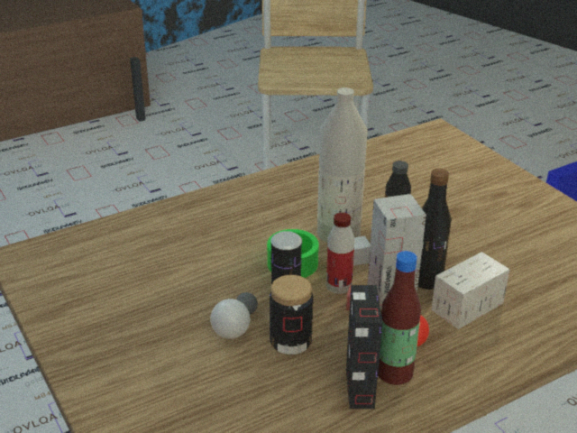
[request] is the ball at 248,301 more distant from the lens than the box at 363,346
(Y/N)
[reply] Y
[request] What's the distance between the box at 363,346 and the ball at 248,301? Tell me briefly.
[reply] I get 0.30 metres.
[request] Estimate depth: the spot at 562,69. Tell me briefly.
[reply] 4.46 metres.
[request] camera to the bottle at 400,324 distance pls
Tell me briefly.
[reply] 1.27 metres from the camera.
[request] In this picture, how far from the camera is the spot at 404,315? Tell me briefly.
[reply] 1.26 metres.
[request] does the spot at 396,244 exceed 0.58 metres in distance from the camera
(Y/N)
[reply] Y
